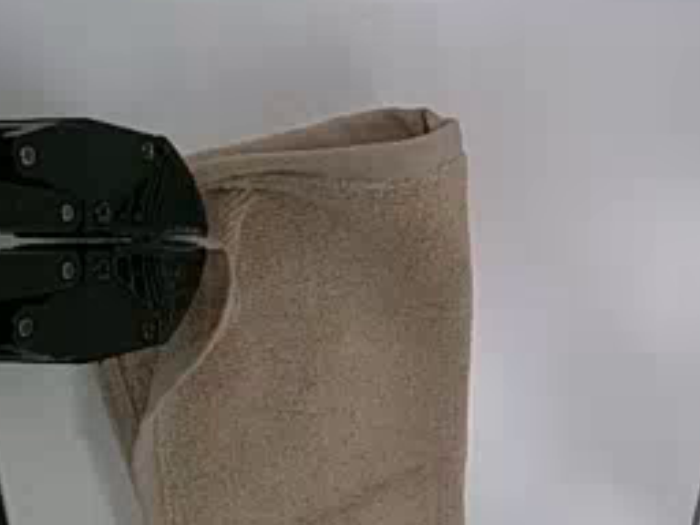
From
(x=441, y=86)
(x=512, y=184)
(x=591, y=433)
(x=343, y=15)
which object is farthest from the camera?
(x=591, y=433)

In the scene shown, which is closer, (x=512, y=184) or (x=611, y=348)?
(x=512, y=184)

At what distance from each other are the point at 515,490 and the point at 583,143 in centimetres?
24.6

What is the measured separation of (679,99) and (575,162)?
0.115 metres

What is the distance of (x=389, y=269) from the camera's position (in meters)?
0.276

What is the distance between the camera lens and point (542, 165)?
0.326 metres

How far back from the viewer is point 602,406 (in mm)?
453

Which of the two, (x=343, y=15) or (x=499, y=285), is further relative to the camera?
(x=499, y=285)

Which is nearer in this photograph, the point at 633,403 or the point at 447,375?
the point at 447,375

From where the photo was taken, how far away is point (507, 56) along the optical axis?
0.287m

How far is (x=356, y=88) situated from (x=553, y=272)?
0.613 feet

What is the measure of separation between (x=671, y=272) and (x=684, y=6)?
20.2 centimetres

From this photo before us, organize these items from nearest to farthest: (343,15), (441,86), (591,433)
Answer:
(343,15) → (441,86) → (591,433)

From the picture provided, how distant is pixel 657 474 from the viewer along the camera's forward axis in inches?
21.72

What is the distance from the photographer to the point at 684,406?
1.773 feet

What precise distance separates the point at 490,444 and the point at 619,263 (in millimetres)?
155

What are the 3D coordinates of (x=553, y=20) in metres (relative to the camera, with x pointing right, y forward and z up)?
(0.107, 0.297, 0.127)

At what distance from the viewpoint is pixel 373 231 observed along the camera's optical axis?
0.262 metres

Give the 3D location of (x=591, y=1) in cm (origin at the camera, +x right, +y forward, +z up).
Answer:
(13.3, 30.9, 14.4)

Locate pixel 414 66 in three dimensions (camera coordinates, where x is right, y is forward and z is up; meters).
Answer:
(0.029, 0.260, 0.088)

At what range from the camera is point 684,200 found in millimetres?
429

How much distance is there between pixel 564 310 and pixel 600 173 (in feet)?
0.304

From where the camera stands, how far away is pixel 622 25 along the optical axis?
329mm
